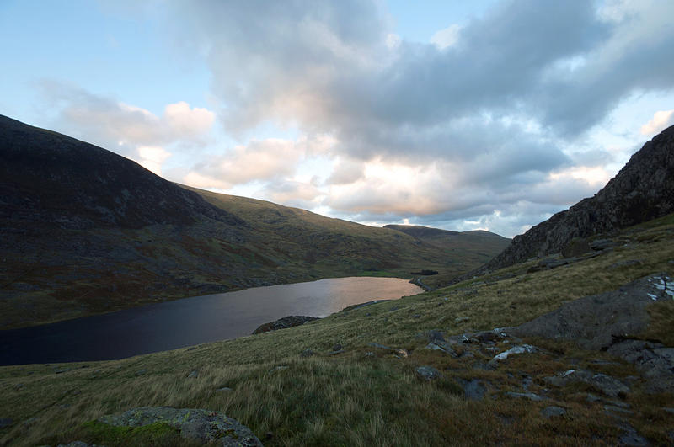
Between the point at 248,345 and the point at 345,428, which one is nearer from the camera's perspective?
the point at 345,428

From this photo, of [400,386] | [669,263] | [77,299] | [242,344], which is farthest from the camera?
[77,299]

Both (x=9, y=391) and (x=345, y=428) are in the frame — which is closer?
(x=345, y=428)

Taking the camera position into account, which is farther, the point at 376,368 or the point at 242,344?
the point at 242,344

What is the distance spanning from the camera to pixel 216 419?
504cm

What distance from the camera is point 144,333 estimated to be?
52.2 metres

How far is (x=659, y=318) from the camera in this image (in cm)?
1011

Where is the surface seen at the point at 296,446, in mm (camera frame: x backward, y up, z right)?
(-5012, -4452, -798)

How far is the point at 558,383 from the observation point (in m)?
8.13

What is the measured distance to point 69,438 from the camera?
14.9 feet

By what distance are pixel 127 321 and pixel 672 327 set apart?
8402cm

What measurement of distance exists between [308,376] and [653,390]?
398 inches

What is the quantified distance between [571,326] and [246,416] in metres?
15.1

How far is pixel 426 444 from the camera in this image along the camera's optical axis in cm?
477

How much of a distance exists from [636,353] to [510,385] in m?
5.18

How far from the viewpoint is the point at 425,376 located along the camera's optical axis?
29.4 feet

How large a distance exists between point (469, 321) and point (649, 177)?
59.0 m

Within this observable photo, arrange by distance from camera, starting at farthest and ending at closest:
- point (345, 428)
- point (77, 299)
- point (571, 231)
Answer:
point (77, 299) → point (571, 231) → point (345, 428)

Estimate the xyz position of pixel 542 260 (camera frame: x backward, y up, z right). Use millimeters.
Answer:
(-42344, -6245, 34560)

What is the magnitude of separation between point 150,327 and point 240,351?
45.9 m

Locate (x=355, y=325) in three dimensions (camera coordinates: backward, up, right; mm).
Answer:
(-28141, -11413, 2122)

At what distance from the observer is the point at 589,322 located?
39.4ft

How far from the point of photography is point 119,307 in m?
73.4
